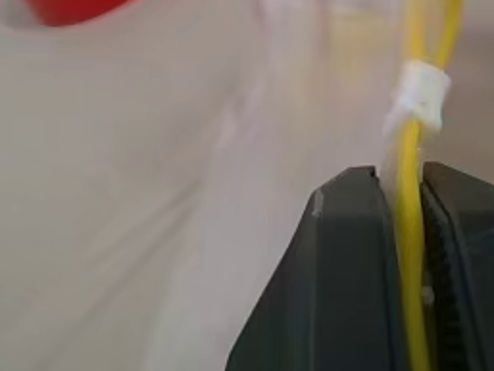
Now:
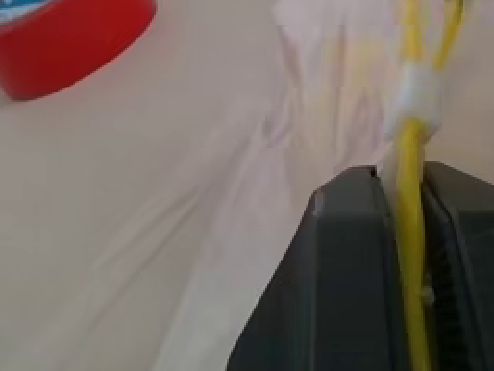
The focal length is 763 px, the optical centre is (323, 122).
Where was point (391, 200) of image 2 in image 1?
on the gripper
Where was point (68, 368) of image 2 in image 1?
[62, 365]
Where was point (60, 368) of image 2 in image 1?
[55, 363]
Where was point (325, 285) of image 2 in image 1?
on the gripper
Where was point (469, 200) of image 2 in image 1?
on the gripper
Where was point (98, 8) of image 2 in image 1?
out of view
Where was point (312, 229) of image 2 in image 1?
on the gripper
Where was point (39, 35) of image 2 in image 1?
out of view
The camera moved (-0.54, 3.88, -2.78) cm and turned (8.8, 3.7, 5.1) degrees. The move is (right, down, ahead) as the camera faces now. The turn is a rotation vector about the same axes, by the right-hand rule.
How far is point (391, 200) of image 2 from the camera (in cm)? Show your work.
Match in image 1: it moves with the camera, so can't triangulate
Depth ~ 8.5 cm
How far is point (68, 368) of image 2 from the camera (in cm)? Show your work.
Match in image 1: (62, 365)
Lens distortion: small
With the camera's turn undone = (62, 365) rotated by (-8.8, -3.7, -5.1) degrees = (16, 537)
Shift in y = 537 - 368 = 169 px
Pixels from centre = 537 - 122 = 415 px
Depth = (focal length * move down - pixels from centre * move ahead) / shift = (763 * 3.88 - 415 * (-2.78)) / 169 = (2960.44 - (-1153.7)) / 169 = 4114.14 / 169 = 24.3 cm
